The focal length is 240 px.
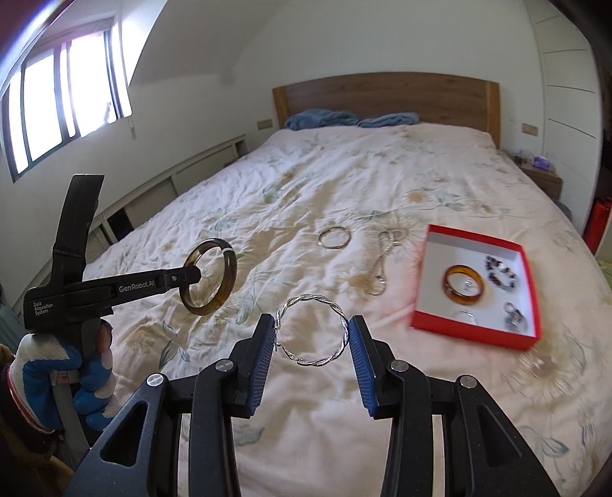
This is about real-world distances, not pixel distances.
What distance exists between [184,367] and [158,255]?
40.6cm

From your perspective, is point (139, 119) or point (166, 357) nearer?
point (166, 357)

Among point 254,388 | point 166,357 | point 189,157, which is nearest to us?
point 254,388

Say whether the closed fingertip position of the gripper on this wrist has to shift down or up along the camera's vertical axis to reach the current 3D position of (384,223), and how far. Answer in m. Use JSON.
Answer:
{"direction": "up", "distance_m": 0.120}

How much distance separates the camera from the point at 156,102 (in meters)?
1.128

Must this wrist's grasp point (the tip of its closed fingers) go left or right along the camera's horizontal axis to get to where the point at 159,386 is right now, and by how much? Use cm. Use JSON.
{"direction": "left", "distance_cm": 5.2}

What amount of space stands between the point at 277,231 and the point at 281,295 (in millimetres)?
187

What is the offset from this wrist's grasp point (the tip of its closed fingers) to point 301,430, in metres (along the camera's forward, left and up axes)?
(0.082, 0.013, -0.150)

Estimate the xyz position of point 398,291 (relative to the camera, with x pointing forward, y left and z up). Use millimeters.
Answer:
(352, -136, -49)

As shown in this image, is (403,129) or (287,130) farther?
(287,130)

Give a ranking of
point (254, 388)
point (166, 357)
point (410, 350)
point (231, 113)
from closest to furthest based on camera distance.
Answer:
point (254, 388) → point (410, 350) → point (166, 357) → point (231, 113)

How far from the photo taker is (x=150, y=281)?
0.459 feet

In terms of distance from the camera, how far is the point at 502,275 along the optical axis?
0.317 metres

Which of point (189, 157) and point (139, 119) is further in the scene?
point (189, 157)

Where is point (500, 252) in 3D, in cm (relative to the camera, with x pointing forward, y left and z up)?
(34.3, -35.7, 1.6)

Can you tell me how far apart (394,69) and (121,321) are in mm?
2068

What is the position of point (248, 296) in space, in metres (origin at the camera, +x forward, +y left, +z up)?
(0.397, 0.109, -0.063)

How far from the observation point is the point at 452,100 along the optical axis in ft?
3.930

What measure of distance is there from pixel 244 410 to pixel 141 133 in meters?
1.799

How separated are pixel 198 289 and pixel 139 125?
151.1 cm

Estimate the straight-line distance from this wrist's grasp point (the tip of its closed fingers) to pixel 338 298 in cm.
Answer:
24.0

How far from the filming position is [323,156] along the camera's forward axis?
1.028 meters

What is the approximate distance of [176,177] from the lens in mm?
1508

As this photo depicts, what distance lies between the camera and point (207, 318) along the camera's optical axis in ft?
1.201

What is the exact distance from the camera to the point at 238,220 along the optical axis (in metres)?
0.618

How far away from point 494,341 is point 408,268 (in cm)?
19.6

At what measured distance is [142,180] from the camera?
4.061ft
